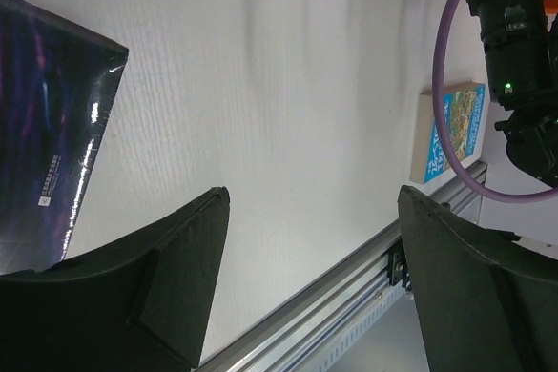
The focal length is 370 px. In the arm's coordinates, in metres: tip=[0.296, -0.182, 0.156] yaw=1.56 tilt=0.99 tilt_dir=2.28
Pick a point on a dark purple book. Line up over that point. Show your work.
Dark purple book: at (60, 69)
Spot straight below the gripper: (150, 138)
Error right in the picture ~ -0.053 m
Error up in the picture ~ 0.049 m
Picture right, in the arm's axes = (cos(yaw), sin(yaw)) = (cos(1.56), sin(1.56)) = (0.011, 1.000)
Picture up, in the arm's axes = (-sin(yaw), cos(yaw)) = (-1.000, 0.011)
Move = error right * picture right + error up * picture up = -0.053 * (0.011, 1.000) + 0.049 * (-1.000, 0.011) = (-0.050, -0.052) m
Target = tip + move = (0.296, -0.182) + (-0.050, -0.052) = (0.246, -0.234) m
Distance to move = sqrt((-0.050)**2 + (-0.052)**2) = 0.072 m
Already lined up (within 0.02 m)? 0.072 >= 0.02, so no
